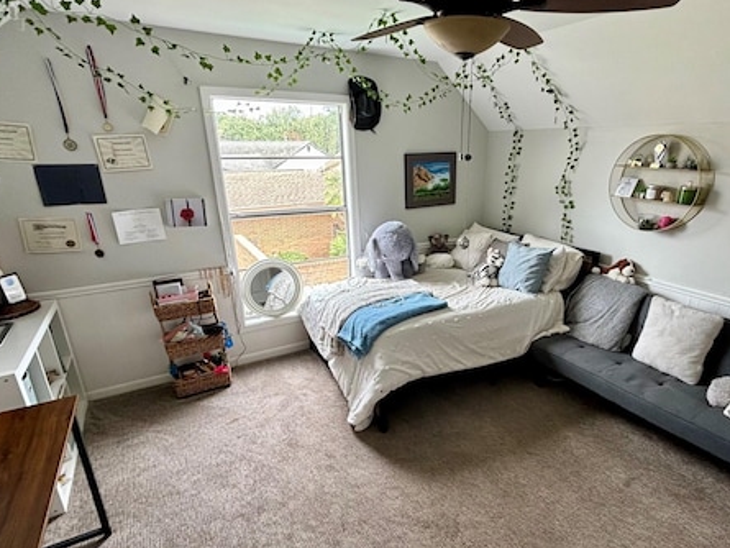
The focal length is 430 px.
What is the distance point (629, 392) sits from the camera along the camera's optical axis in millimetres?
2141

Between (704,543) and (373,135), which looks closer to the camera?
(704,543)

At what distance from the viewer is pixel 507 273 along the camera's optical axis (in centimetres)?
307

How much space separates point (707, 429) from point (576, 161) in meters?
2.10

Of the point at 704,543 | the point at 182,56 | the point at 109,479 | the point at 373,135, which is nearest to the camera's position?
the point at 704,543

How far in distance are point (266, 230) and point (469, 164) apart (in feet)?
6.40

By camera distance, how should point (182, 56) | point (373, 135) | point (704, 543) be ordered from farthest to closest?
point (373, 135), point (182, 56), point (704, 543)

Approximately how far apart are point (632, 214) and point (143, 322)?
3434 millimetres

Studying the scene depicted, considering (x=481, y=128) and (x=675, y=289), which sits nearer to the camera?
(x=675, y=289)

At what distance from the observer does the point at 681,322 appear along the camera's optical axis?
225 centimetres

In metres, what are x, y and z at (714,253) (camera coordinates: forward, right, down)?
(2.33, 2.14, -0.13)

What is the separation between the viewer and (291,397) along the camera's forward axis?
2.92 meters

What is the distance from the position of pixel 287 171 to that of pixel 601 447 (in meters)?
2.83

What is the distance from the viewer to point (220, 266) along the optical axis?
10.6ft

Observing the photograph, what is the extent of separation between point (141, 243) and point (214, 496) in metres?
1.70

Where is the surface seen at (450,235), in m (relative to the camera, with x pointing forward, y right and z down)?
(4.05, 0.85, -0.36)

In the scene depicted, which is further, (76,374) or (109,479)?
(76,374)

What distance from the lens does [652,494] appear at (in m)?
1.83

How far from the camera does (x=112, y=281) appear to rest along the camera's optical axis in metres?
2.99

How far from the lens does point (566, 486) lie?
76.1 inches

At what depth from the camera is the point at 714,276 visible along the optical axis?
2.35 meters

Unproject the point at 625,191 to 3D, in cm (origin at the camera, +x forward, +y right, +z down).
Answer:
(270, 178, -56)

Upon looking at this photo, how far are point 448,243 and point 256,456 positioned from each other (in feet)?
7.87
